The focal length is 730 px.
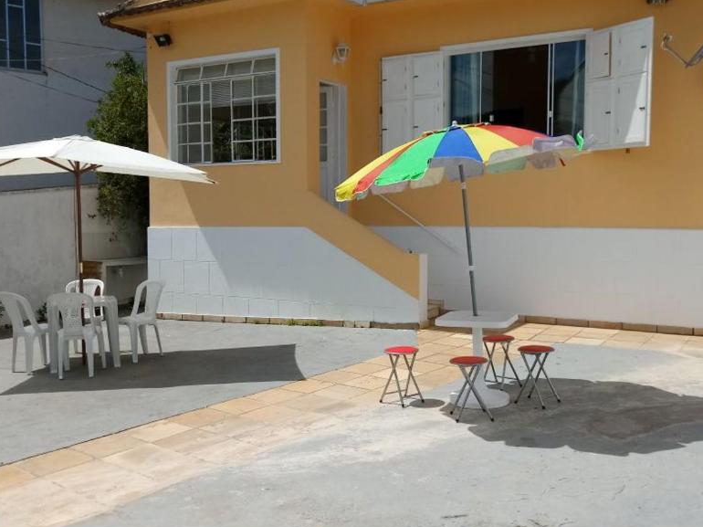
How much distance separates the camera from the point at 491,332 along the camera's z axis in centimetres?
862

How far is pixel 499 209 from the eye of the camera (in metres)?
9.77

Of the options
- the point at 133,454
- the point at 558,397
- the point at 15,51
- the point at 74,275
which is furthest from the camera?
the point at 15,51

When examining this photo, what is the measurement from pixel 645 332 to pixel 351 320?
373cm

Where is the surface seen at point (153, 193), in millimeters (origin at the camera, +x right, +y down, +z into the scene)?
(-3103, -1105, 11479)

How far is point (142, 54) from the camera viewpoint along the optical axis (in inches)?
724

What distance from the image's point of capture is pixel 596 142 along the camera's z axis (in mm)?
8854

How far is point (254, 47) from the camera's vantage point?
10.3m

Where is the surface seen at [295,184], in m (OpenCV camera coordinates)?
(-0.78, -1.09, 10.09)

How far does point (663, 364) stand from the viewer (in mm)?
7100

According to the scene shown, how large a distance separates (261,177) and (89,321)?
3511mm

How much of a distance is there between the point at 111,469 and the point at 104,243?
8846mm

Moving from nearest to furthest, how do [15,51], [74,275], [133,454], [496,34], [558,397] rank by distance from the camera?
[133,454] → [558,397] → [496,34] → [74,275] → [15,51]

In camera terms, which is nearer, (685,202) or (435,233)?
(685,202)

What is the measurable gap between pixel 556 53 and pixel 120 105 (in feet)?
26.6

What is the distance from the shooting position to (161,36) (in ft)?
36.4

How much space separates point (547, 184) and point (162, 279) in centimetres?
599

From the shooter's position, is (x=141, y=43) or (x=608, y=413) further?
(x=141, y=43)

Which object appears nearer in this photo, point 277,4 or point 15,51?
point 277,4

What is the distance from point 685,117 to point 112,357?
279 inches

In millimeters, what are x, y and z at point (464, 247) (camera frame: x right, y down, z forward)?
(1566, -229, 10100)

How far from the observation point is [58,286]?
11.8m

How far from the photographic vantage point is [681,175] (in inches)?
339
